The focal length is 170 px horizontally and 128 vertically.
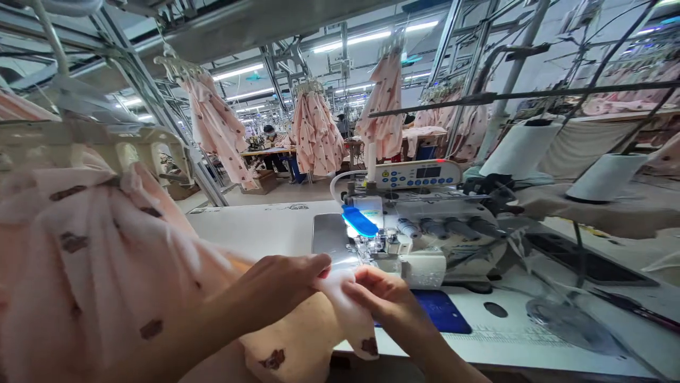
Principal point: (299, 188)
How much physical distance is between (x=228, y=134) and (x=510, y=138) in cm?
136.6

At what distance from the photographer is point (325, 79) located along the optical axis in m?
2.715

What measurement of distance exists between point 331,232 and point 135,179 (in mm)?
385

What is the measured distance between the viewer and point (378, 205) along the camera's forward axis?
0.872 feet

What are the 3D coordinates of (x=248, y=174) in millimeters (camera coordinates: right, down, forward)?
(-463, -176, 1520)

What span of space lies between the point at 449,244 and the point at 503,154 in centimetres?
36.5

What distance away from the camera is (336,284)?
18.9 centimetres

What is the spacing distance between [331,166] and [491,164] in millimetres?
1667

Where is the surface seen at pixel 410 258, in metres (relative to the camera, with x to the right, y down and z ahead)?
(0.188, 0.155, 0.280)

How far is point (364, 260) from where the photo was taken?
0.290 m

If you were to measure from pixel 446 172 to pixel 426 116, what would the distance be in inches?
109.84

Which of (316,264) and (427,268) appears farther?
(427,268)

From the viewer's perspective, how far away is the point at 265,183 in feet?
7.659

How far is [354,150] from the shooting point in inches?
89.98

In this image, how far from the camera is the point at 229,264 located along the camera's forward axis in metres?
0.228

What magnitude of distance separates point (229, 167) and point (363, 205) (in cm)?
136.2

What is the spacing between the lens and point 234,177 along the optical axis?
4.874ft

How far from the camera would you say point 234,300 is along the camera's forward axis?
15.4 centimetres

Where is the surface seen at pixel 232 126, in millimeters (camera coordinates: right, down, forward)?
(-508, -631, 1252)
